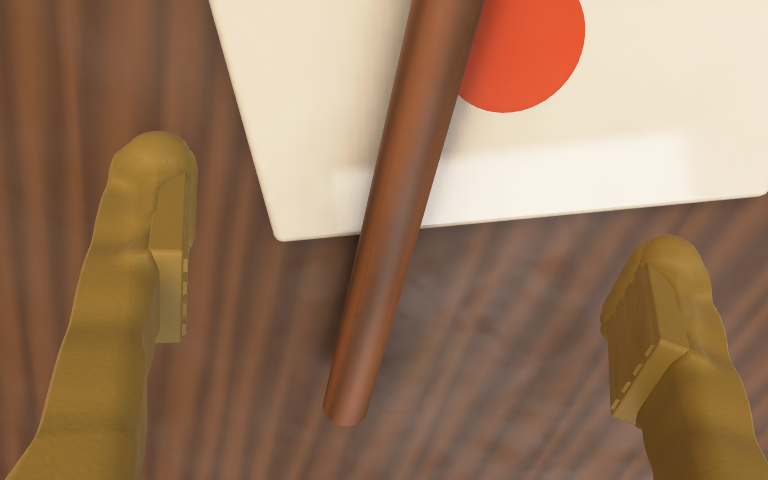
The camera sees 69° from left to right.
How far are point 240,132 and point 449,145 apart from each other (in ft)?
0.242

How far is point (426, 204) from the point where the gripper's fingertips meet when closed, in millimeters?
53

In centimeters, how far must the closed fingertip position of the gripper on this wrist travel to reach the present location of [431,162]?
4.6

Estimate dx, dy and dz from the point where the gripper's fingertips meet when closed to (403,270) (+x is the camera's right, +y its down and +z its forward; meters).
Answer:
(0.000, 0.012, 0.063)

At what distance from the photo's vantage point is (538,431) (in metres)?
0.279

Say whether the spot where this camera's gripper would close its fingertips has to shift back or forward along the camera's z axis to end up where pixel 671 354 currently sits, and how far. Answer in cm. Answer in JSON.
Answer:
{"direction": "back", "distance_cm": 3.3}

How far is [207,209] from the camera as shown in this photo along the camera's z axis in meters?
0.216

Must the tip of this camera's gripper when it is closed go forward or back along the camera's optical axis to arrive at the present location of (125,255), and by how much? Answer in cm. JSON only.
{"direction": "back", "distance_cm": 4.4}

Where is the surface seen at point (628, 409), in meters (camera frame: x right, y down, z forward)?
(0.048, 0.033, 0.111)

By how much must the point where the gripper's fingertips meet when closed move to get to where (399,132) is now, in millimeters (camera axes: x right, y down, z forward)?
(-2, -31, 33)

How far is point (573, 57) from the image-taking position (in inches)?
6.80

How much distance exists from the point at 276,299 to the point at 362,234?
0.211 ft

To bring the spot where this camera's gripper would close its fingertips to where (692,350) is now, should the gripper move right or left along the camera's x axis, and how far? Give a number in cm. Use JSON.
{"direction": "right", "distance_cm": 4.9}

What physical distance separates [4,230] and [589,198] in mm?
226

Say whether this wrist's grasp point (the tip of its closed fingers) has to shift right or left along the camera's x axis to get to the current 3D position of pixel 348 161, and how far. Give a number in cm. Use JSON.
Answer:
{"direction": "left", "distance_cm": 1.9}

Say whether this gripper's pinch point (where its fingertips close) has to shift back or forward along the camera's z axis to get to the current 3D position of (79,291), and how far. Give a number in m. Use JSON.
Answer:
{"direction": "back", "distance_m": 0.052}

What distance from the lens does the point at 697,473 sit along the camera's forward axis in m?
0.082

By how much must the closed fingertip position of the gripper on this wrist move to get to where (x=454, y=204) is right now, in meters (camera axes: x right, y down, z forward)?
(0.018, -0.011, 0.067)

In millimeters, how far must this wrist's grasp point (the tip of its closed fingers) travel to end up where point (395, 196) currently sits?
45

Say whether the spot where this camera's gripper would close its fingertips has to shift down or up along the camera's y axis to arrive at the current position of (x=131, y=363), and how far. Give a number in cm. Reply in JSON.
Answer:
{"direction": "down", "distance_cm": 1.8}
